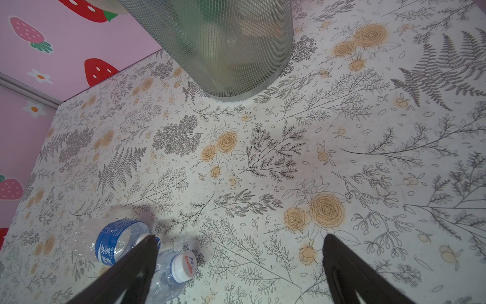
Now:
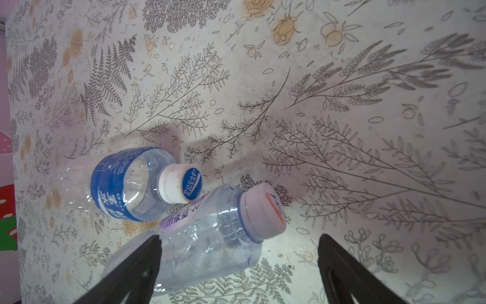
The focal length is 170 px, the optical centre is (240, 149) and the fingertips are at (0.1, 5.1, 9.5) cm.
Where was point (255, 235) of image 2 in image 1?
[176, 279]
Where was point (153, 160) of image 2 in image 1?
[135, 228]
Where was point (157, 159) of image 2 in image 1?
[138, 227]
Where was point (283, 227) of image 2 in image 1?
[191, 276]
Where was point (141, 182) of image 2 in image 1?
[126, 242]
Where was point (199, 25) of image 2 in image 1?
[180, 155]
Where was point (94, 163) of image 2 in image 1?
[101, 226]
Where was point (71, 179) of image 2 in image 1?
[81, 234]
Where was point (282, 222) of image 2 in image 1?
[191, 273]
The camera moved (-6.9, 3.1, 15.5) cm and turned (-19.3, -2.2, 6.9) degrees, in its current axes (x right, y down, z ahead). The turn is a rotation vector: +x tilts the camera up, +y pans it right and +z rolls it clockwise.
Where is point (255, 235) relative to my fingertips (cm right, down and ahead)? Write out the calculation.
Same point in image 1: (176, 279)
Lens distortion: small, but non-square pixels can throw off triangulation
Depth: about 10.6 cm
Right of the camera: about 1.0 cm
Down from the camera: about 5.0 cm
Offset = (right, down, depth) - fingertips = (1.0, 5.0, 10.6) - (0.1, 5.1, 9.5) = (0.9, -0.1, 1.1) cm
Between the fingers? maybe
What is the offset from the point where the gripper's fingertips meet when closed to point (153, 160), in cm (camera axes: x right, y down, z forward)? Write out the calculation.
Same point in image 1: (135, 228)
Lens distortion: small, but non-square pixels can throw off triangulation
Depth: about 14.9 cm
Right of the camera = (x - centre x) * depth / focal length = (153 - 240) * 14.9 / 170 = -7.6 cm
Down from the camera = (y - centre y) * depth / focal length = (160 - 149) * 14.9 / 170 = 1.0 cm
Offset = (right, down, depth) - fingertips = (-7.6, 1.0, 14.9) - (0.1, 5.1, 9.5) = (-7.7, -4.1, 5.4) cm
Between the fingers? no
